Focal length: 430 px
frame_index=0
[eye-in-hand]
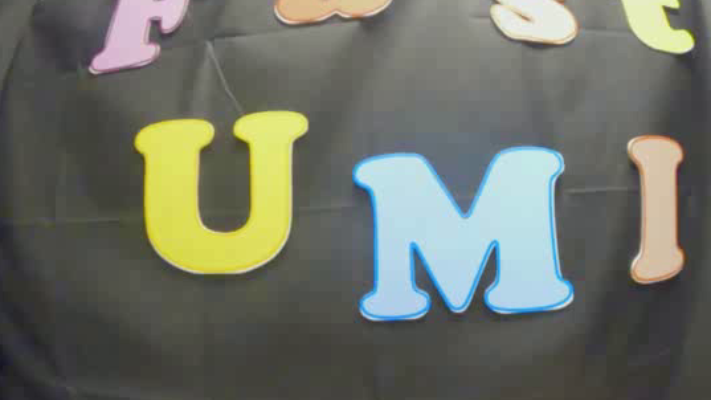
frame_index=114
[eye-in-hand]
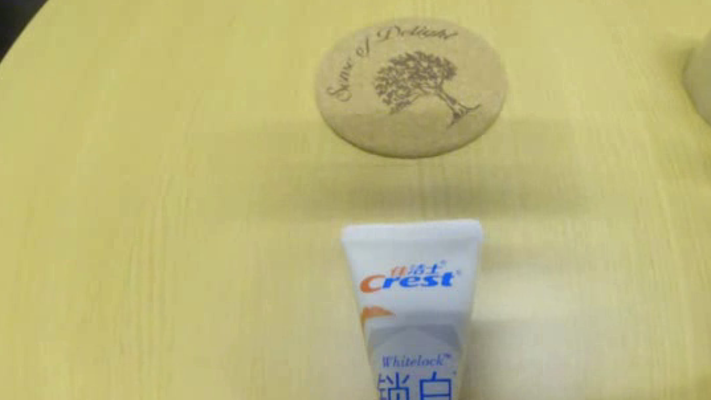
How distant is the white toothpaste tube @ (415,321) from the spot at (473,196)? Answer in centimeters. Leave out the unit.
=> 8.9
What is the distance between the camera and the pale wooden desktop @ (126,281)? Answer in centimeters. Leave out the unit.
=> 18.1
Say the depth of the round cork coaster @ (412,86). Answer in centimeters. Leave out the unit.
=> 20.2
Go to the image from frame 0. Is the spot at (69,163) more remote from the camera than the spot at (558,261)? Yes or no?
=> yes
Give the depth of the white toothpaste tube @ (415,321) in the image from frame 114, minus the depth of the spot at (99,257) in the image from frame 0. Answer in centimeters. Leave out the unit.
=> -67.1
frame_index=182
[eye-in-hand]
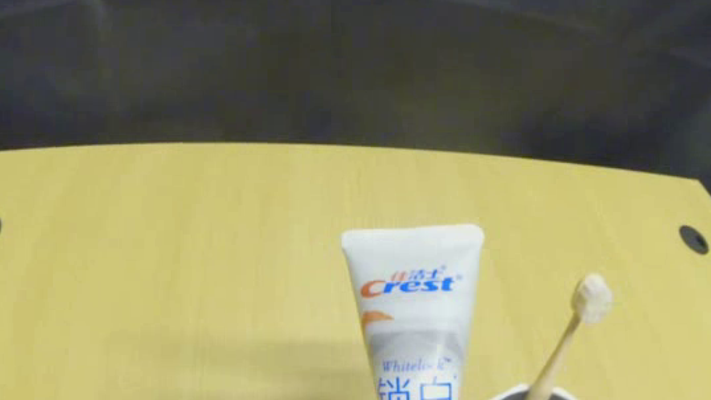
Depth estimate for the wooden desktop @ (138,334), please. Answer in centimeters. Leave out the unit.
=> 30.0
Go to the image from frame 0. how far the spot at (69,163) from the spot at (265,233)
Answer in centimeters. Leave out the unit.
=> 56.5
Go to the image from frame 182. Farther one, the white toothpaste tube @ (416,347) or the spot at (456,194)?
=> spot at (456,194)
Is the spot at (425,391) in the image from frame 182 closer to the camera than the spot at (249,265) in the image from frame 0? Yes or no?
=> yes
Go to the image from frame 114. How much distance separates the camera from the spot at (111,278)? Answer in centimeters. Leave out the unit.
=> 18.3
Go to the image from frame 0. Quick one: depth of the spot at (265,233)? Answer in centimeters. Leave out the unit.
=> 77.2
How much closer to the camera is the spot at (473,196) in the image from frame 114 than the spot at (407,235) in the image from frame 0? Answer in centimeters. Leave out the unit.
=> 56.4
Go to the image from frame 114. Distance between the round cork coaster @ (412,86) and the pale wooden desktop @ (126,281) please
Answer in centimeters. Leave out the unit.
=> 17.9
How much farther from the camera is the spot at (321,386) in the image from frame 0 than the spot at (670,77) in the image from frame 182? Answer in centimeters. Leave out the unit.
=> 21.8
